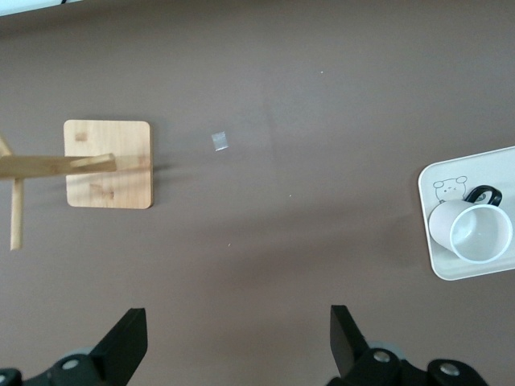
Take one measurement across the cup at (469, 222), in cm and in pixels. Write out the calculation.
Actual size ≈ 11.7 cm
Edge pixels: (459, 200), (487, 262)
Size in pixels = √((487 - 459)² + (262 - 200)²) = 68 px
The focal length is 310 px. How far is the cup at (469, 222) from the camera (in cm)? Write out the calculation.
Distance from the camera = focal length · actual size / size in pixels = 310 · 11.7 / 68 = 53.3 cm
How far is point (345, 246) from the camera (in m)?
0.57
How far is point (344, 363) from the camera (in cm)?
12.4
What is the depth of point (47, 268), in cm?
61.0
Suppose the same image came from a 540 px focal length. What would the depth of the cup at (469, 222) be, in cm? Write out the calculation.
Distance from the camera = focal length · actual size / size in pixels = 540 · 11.7 / 68 = 92.9 cm
